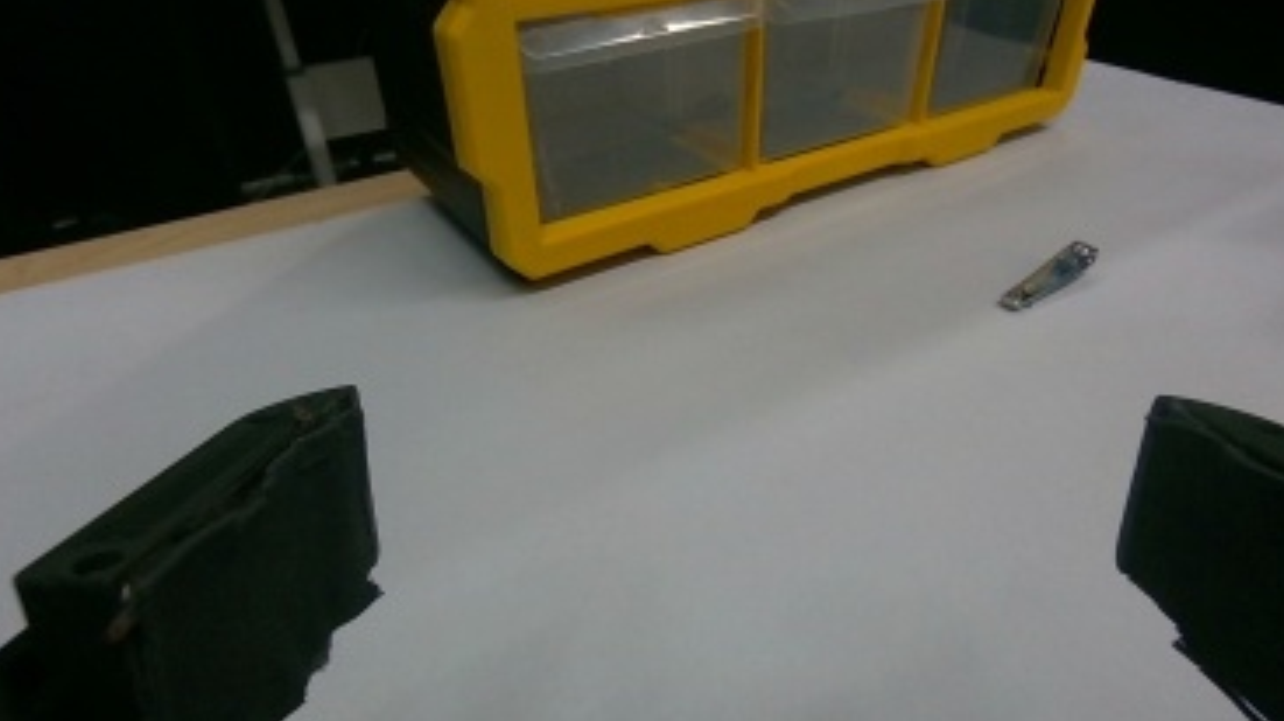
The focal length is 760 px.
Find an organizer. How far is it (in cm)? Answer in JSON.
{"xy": [628, 103], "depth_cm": 32.2}
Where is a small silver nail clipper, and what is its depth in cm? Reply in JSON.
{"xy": [1075, 260], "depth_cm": 32.8}
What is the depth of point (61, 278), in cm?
35.0
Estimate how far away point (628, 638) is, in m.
0.19
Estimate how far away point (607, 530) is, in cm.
22.1
